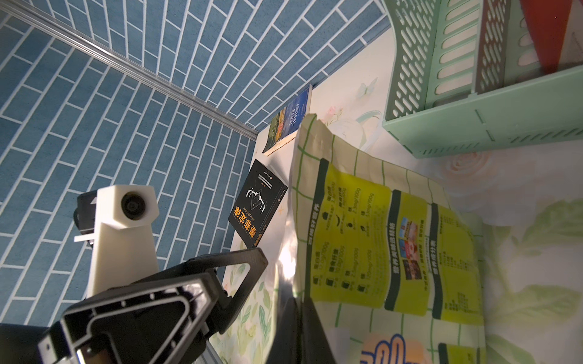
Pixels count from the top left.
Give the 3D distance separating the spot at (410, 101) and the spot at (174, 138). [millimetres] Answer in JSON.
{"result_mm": 750}

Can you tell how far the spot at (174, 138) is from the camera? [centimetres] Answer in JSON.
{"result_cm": 73.5}

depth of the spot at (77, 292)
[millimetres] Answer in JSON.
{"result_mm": 537}

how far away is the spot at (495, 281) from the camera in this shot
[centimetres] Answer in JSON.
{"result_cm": 19.1}

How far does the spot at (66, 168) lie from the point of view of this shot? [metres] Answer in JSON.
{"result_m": 0.560}

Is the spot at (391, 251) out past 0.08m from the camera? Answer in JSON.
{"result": true}

